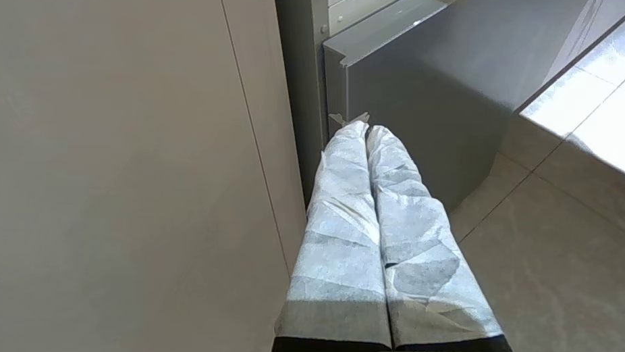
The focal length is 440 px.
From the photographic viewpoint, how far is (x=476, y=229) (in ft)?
4.069

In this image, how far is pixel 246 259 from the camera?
82.1cm

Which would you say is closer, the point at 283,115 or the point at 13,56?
the point at 13,56

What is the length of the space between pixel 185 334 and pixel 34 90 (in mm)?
583

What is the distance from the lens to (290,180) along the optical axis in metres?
0.760

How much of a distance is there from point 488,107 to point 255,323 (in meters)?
0.714

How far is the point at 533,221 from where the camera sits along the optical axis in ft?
4.063

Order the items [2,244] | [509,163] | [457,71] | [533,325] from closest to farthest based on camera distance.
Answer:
[2,244], [457,71], [533,325], [509,163]

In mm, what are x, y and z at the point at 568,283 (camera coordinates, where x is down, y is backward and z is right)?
(281, -1135, 673)

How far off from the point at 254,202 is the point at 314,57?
0.878 ft

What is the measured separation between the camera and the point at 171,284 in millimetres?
719

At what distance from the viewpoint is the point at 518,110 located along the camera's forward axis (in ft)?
4.858

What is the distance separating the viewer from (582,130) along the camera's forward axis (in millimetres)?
1417

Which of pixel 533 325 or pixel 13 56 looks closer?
pixel 13 56

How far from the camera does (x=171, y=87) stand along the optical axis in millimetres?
488

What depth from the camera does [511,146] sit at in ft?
4.571

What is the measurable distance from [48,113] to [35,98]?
0.021 m

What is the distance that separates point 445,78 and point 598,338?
80.6 centimetres

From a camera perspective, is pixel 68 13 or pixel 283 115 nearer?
pixel 68 13

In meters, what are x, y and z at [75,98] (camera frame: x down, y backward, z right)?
(-0.074, -0.427, -0.226)

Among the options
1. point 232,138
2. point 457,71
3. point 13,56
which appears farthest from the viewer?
point 457,71

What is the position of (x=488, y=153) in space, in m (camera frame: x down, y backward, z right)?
(-0.060, -1.156, 0.470)

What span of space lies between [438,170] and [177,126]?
0.615m
